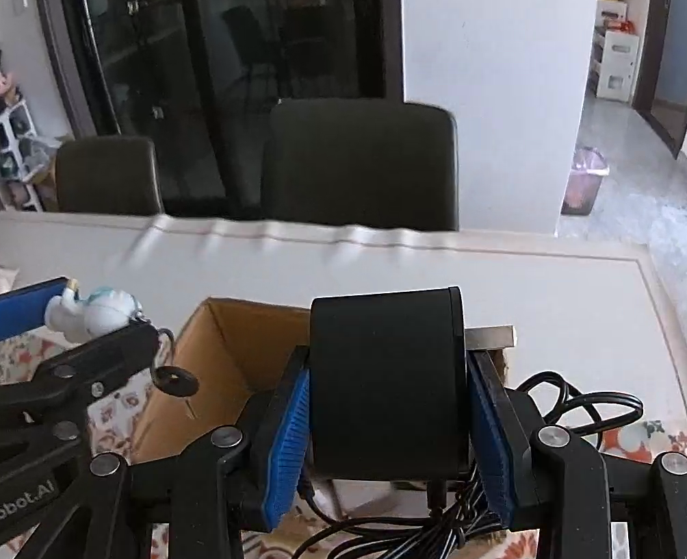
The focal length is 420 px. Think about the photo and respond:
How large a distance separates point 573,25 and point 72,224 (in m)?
1.424

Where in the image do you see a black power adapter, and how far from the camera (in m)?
(386, 388), 0.100 m

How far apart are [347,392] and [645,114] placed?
3.674 meters

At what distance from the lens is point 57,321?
0.490ft

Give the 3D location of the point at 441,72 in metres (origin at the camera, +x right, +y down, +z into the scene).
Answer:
(0.298, -0.648, 1.183)

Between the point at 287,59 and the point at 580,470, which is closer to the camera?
the point at 580,470

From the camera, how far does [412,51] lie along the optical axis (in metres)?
1.155

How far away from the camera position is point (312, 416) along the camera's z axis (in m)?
0.103

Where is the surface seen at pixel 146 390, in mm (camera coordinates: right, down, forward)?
(-236, 133, 451)

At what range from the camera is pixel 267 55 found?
1367mm

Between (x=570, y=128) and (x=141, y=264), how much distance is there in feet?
4.318

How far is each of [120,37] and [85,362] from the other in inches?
76.02

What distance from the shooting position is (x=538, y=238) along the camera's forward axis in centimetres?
56.5

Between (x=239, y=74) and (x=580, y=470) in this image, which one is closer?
(x=580, y=470)

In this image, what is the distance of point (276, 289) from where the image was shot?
0.551 m

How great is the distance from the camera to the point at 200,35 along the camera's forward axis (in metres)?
1.333

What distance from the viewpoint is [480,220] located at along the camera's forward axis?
5.056ft

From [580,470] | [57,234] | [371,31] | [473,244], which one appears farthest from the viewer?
[371,31]
